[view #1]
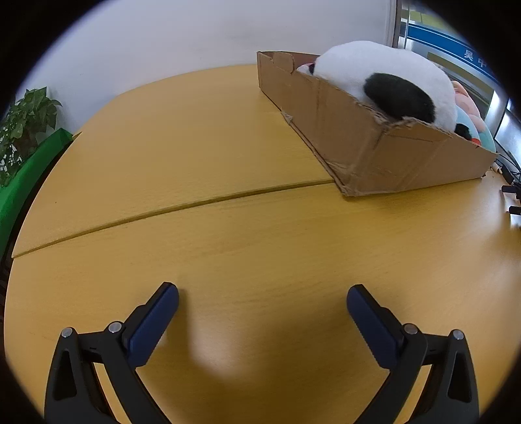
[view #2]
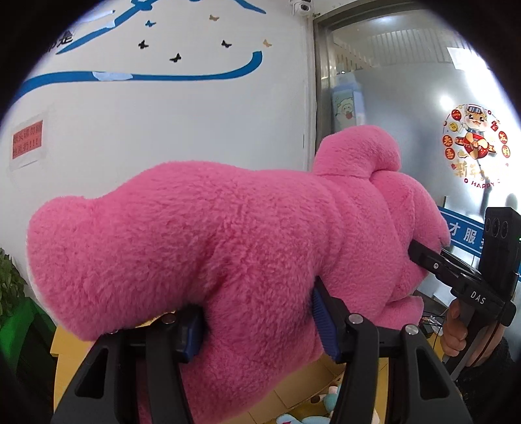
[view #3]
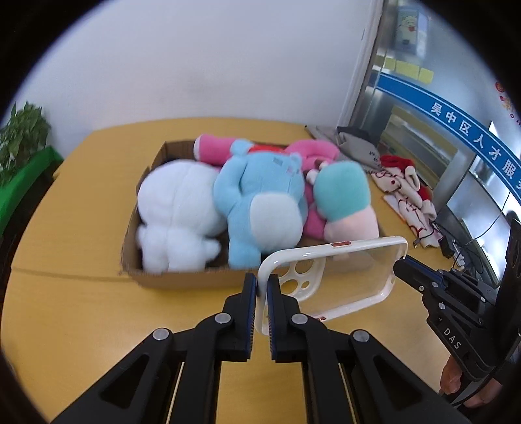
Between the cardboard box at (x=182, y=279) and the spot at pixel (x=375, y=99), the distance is 1.172 m.
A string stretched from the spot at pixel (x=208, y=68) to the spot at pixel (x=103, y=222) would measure 0.730 m.
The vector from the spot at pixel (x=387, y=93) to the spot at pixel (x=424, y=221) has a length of 0.687 m.
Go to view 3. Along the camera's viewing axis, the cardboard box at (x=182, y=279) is 0.246 m out.
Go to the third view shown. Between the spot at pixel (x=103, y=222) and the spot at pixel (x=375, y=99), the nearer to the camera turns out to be the spot at pixel (x=103, y=222).
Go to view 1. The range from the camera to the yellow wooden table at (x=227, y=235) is 0.136 m.
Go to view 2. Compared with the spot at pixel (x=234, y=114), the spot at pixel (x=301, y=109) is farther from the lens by 0.132 m.
